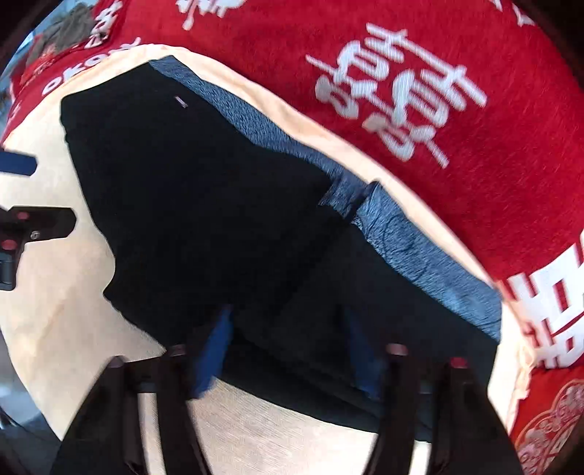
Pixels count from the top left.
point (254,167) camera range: 0.165 meters.
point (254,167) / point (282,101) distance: 0.130 meters.
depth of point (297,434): 0.110 meters.
